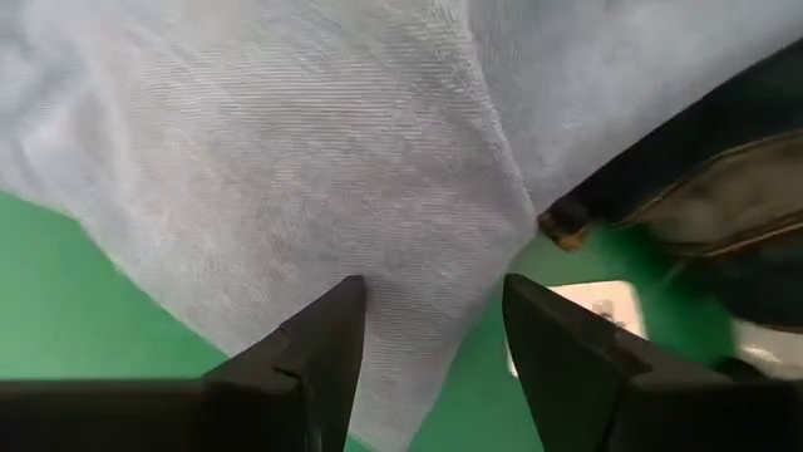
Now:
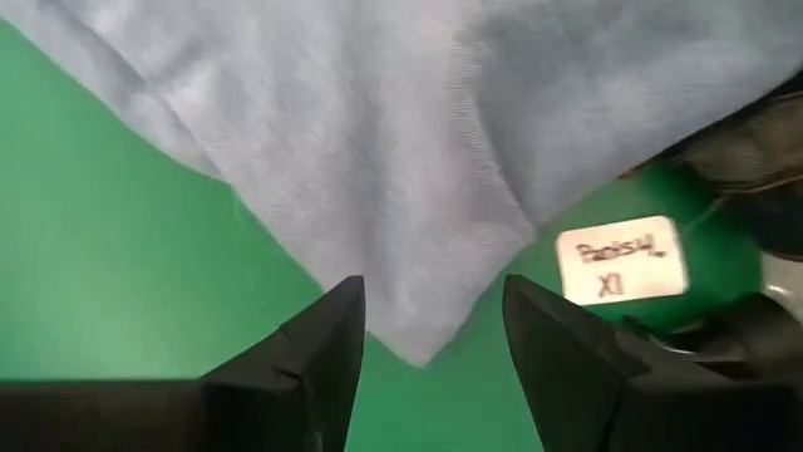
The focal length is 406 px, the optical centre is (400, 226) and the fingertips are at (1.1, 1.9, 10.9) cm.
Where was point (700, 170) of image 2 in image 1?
[659, 230]
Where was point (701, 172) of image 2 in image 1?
[660, 233]
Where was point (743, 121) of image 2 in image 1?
[695, 176]
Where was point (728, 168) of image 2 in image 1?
[687, 229]
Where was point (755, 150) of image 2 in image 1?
[712, 209]
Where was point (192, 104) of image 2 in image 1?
[45, 143]
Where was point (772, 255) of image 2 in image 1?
[743, 321]
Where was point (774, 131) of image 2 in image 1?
[730, 189]
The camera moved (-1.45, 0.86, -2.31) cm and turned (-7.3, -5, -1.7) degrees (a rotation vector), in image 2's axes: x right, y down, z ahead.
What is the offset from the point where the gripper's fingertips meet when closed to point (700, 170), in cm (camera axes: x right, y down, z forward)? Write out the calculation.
Same point in image 1: (659, 230)
Lens distortion: small, but the parallax is too slight for a reliable depth
Depth ~ 15.4 cm
Right of the camera ~ 11.6 cm
Down from the camera ~ -2.2 cm
Offset = (right, down, depth) - fingertips = (11.6, -2.2, 15.4) - (1.1, 1.9, 10.9) = (10.5, -4.1, 4.5) cm
Between the fingers? no
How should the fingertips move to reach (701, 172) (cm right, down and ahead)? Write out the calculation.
Same point in image 1: (660, 233)
Lens distortion: small
Corrected for the turn = (660, 233) rotated by (7.3, 5, 1.7) degrees = (715, 189)
Shift in y = 189 - 172 = 17 px
Pixels from centre = 189 - 226 = -37 px
Depth = (focal length * move down - pixels from centre * move ahead) / shift = (406 * 0.86 - (-37) * (-2.31)) / 17 = (349.16 - 85.47) / 17 = 263.69 / 17 = 15.5 cm
Right of the camera ~ 11.7 cm
Down from the camera ~ -2.1 cm
Offset = (right, down, depth) - fingertips = (11.7, -2.1, 15.5) - (1.1, 1.9, 10.9) = (10.6, -4.0, 4.6) cm
Between the fingers? no
